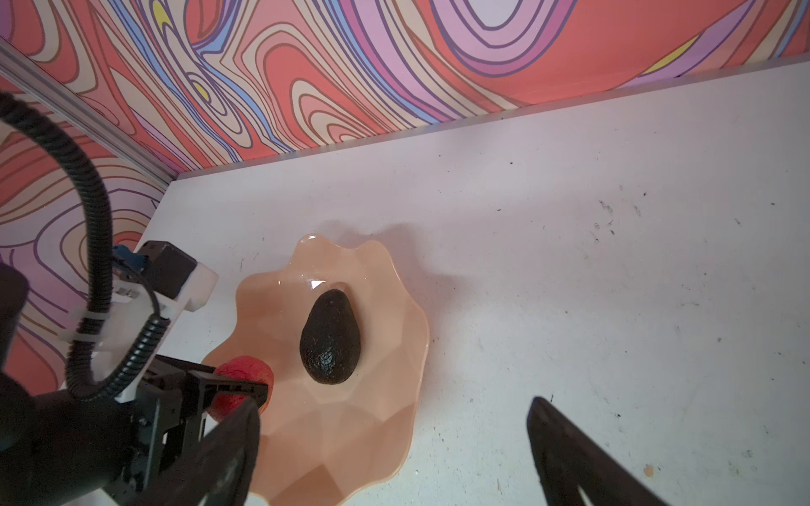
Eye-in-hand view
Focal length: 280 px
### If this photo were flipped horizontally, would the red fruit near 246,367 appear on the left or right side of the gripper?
Right.

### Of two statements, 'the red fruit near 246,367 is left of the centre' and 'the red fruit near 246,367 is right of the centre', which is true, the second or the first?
The first.

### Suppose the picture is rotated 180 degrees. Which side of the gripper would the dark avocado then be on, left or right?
Right.

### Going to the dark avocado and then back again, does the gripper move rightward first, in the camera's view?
No.

